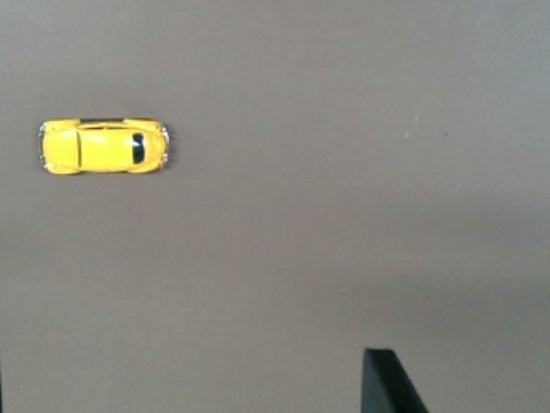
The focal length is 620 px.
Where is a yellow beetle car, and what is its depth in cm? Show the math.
Position in the image: (75, 147)
Opposite edges: (40, 147), (168, 145)
Size in the image = sqrt((168 - 40)^2 + (147 - 145)^2) = 128 px
Physical size: about 10.7 cm
Distance = focal length * physical size / size in the image = 620 * 10.7 / 128 = 51.8 cm
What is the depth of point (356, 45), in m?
0.527
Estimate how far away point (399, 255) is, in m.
0.543
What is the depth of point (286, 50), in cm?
52.9
